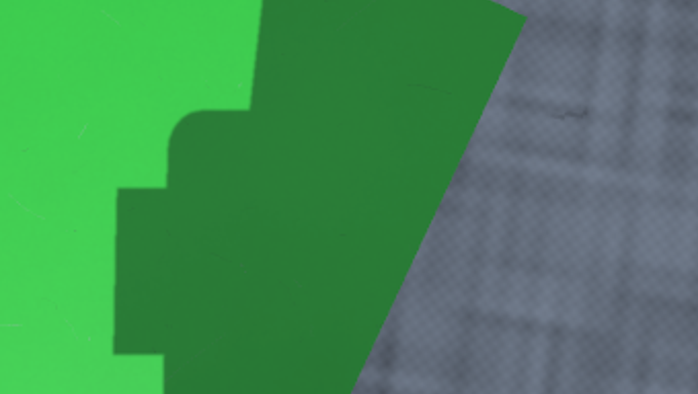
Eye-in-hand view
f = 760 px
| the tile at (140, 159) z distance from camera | 10 centimetres |
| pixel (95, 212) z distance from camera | 10 centimetres |
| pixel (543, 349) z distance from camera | 11 centimetres |
